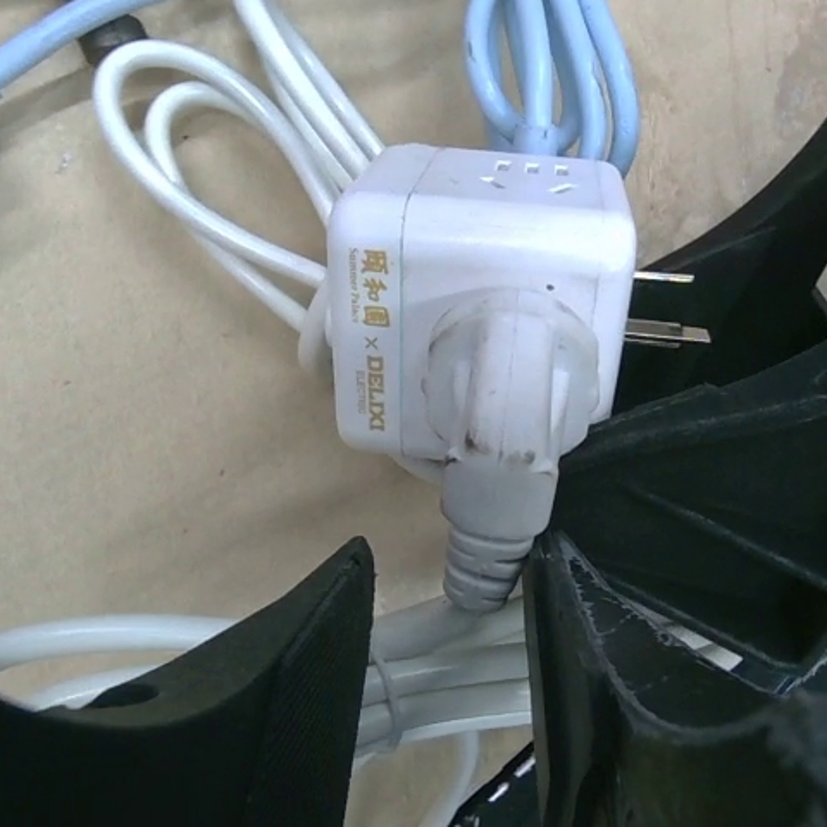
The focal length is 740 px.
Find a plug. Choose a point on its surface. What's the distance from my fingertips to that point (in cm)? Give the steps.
Where the fingertips would meet: pixel (459, 541), depth ≈ 14.8 cm
Plug: pixel (479, 245), depth ≈ 13.1 cm
Forward = object depth - fingertip depth = 13.1 - 14.8 = -1.7 cm
Right of the fingertips ≈ 0.5 cm
Down from the fingertips ≈ -5.5 cm
Distance = √(forward² + right² + down²) = √((-1.7)² + 0.5² + (-5.5)²) = 5.8 cm
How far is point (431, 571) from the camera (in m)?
0.251
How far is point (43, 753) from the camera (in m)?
0.040
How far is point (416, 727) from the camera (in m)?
0.156
